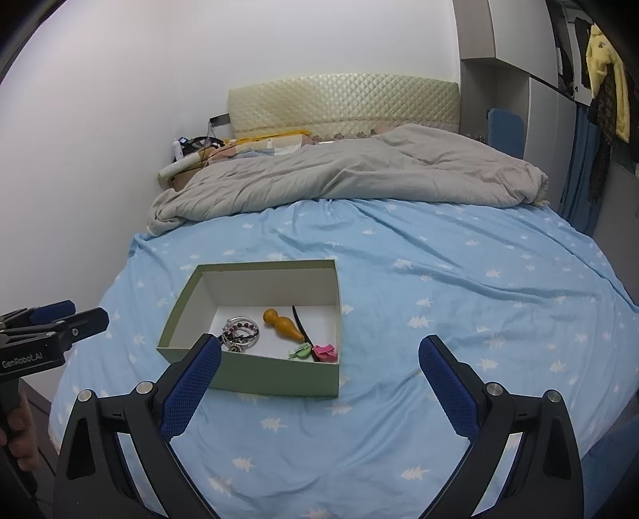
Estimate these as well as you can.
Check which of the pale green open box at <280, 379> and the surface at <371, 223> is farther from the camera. the surface at <371, 223>
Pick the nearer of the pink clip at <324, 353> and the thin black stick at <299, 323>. the pink clip
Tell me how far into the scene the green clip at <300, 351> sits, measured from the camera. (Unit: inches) 14.7 inches
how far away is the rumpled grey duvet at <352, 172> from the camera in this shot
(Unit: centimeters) 73.1 centimeters
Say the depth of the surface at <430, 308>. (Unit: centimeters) 41.2 centimeters
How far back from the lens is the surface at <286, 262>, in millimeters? 389 millimeters
